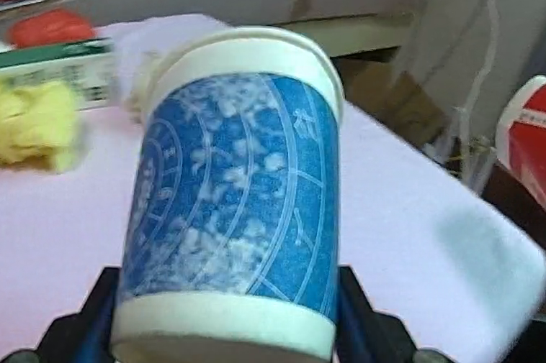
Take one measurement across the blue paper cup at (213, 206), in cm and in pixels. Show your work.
Physical size: about 5.0 cm
Endpoints: (132, 201), (339, 215)
Apparent size = sqrt((339 - 132)^2 + (215 - 201)^2) = 207 px
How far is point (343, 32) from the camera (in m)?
0.935
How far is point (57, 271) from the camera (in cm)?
24.1
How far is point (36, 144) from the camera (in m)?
0.286
